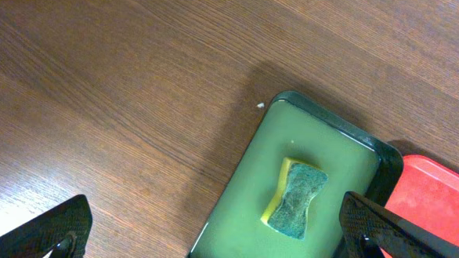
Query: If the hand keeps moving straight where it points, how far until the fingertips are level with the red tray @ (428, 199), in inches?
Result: I'd say 7.7 inches.
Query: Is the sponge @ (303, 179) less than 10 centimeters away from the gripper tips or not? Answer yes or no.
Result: No.
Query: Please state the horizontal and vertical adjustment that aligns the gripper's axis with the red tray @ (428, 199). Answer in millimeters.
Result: Shift 297 millimeters to the right and 187 millimeters down.
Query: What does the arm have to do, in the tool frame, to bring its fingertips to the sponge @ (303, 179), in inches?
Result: In the end effector's own frame, reaching the sponge @ (303, 179) takes a move of 4.3 inches to the right, 5.6 inches down and 7.3 inches forward.
